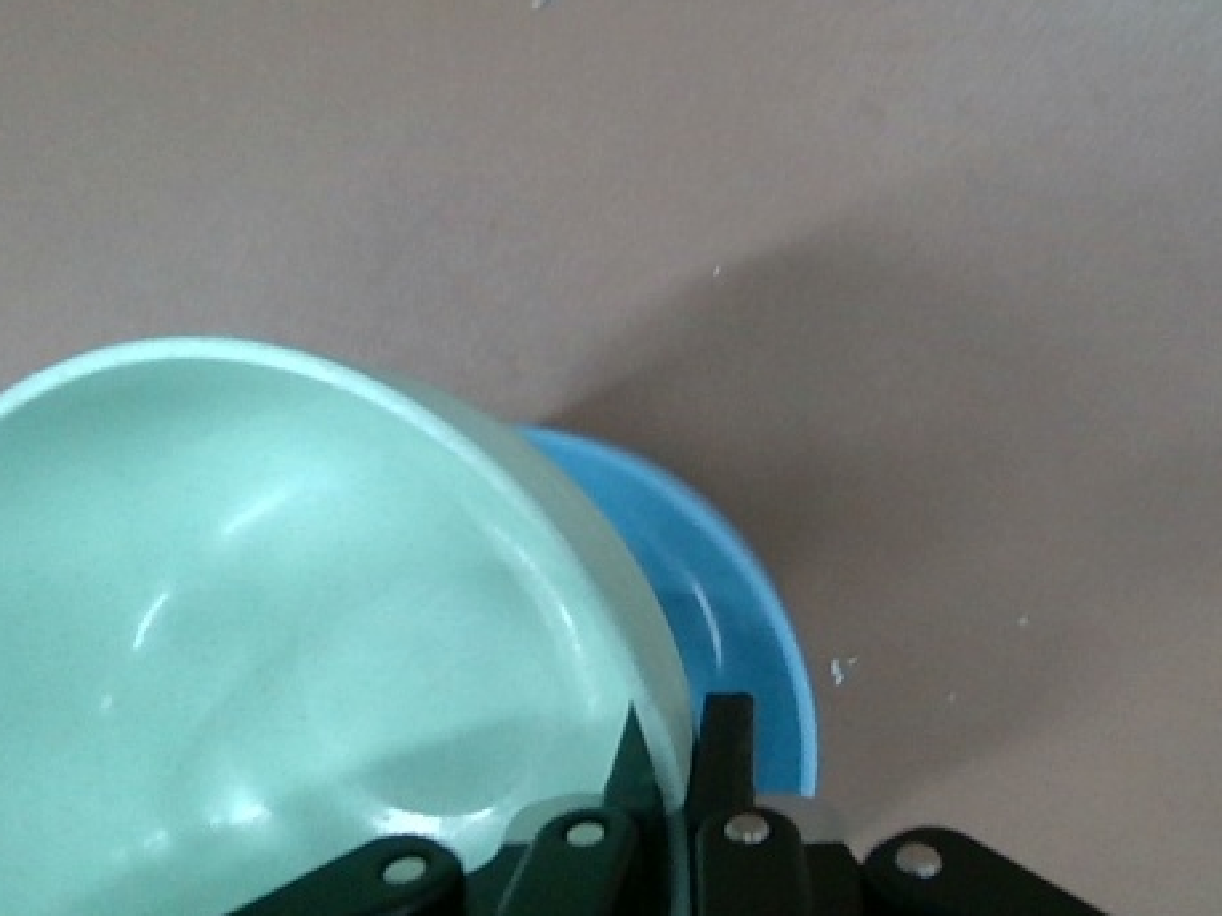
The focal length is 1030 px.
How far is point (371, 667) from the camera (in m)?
0.202
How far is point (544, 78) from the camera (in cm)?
25.2
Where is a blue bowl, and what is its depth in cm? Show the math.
Position in the image: (733, 629)
Edge pixels: (609, 445), (816, 781)
Size in pixels = sqrt((816 - 609)**2 + (781 - 445)**2) = 395 px
Actual size ~ 8.9 cm
Distance from the camera = focal length * actual size / size in pixels = 1030 * 8.9 / 395 = 23.2 cm
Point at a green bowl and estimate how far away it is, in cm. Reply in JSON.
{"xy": [254, 608], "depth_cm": 20.0}
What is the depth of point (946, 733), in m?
0.256
